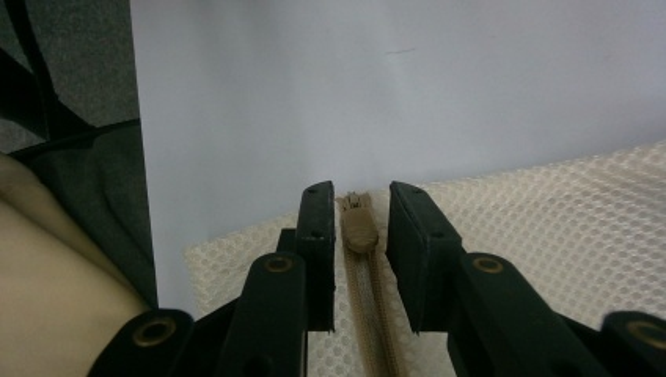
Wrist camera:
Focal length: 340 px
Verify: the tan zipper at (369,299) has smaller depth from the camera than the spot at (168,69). Yes.
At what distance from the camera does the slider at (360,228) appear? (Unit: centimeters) 9.9 cm.
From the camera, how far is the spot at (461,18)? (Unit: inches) 5.9 in.
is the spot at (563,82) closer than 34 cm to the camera Yes.
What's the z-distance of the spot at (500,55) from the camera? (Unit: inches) 5.7 in.
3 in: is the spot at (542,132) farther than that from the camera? Yes.
